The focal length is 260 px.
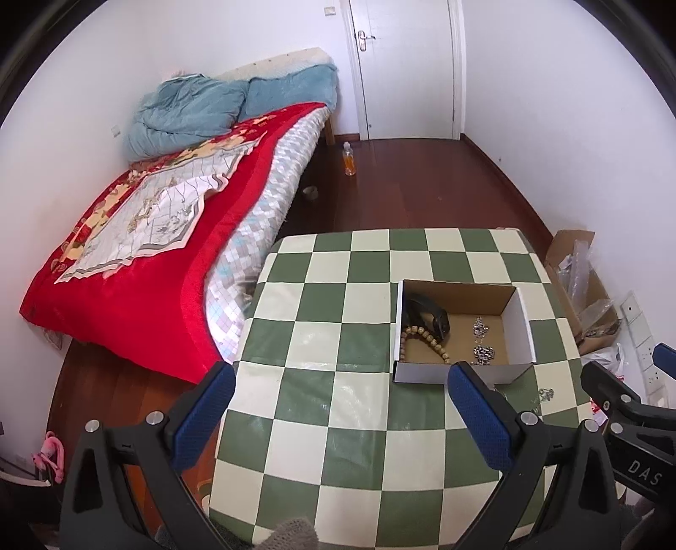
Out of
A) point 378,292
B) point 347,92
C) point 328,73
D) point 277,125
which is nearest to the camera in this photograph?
point 378,292

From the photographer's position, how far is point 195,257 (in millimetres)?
466

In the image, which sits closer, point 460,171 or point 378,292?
point 378,292

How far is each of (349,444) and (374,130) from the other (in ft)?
7.722

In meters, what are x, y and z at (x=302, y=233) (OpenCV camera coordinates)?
(-0.190, -0.269, 1.275)

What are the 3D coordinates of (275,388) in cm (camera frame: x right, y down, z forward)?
(-9.1, 14.4, 33.9)

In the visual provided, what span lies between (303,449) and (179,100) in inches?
89.41

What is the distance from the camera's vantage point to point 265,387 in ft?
1.122

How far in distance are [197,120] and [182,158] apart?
33.9 cm

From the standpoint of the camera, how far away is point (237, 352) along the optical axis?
15.11 inches

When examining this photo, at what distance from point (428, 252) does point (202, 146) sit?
1.555 m

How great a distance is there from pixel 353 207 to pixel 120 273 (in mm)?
1149

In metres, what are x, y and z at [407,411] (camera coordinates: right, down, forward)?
(0.086, 0.159, 0.297)

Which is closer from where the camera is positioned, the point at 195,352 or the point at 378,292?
the point at 378,292

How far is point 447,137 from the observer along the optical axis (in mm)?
1950

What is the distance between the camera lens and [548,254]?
0.708m

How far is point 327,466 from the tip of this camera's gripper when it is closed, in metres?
0.229

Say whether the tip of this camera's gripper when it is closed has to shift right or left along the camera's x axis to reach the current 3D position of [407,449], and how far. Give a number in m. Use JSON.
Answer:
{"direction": "right", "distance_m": 0.083}

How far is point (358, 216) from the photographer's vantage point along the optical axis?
1.306m

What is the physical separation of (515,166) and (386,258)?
1.388 metres

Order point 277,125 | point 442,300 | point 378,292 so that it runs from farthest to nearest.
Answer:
point 277,125 > point 378,292 > point 442,300

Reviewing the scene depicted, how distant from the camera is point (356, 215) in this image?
131.4 cm

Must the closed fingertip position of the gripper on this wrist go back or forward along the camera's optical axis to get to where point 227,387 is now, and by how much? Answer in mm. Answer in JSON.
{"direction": "back", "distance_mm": 34}

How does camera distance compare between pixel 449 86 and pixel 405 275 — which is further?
pixel 449 86

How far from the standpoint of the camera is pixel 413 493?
225mm

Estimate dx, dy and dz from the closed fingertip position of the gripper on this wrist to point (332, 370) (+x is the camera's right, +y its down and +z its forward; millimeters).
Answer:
(-11, 81, 218)

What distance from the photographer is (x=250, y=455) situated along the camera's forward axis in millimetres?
277
